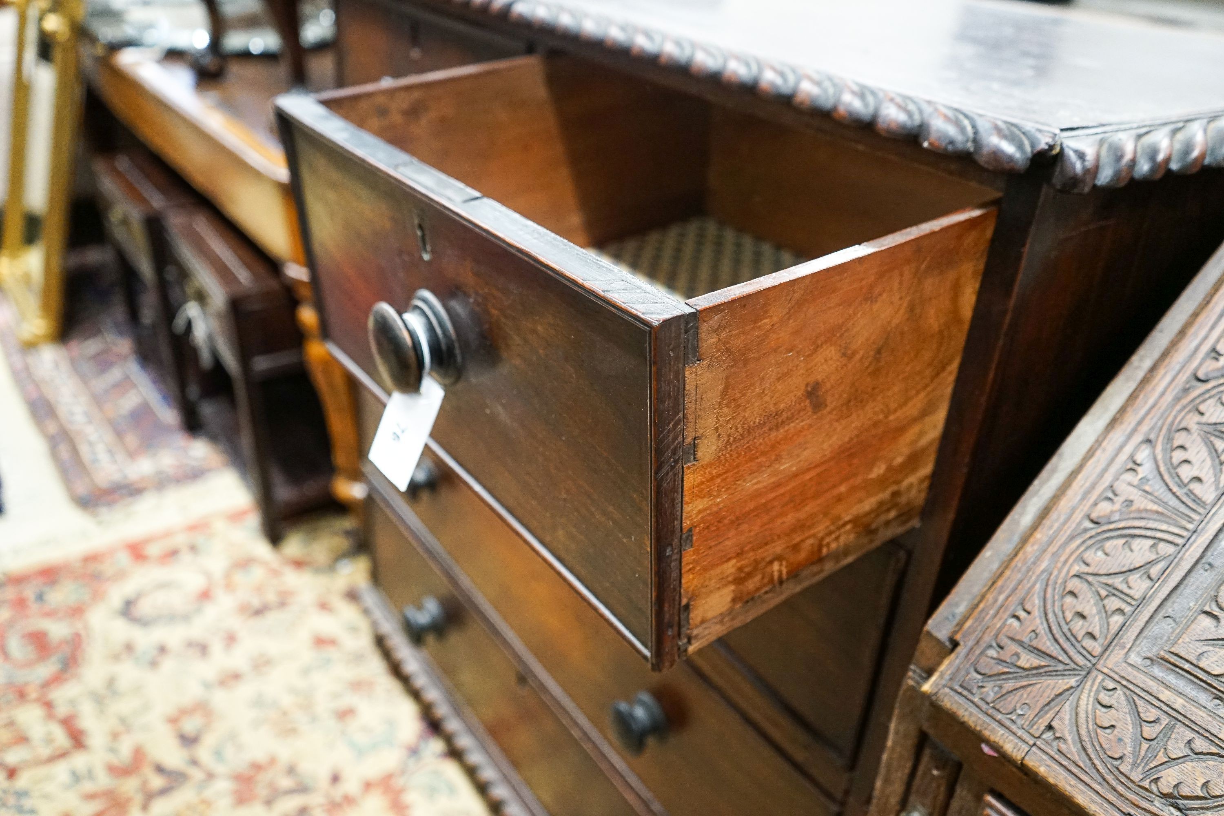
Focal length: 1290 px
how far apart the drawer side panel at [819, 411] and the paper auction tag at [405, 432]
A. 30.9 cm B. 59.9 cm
A
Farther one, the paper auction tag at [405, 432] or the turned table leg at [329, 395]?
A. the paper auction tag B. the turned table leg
B
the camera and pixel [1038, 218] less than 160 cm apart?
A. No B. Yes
B
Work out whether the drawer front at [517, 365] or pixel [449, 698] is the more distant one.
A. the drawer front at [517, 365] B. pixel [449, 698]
B
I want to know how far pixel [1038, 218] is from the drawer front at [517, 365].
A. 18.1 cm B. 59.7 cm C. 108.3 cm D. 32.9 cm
D
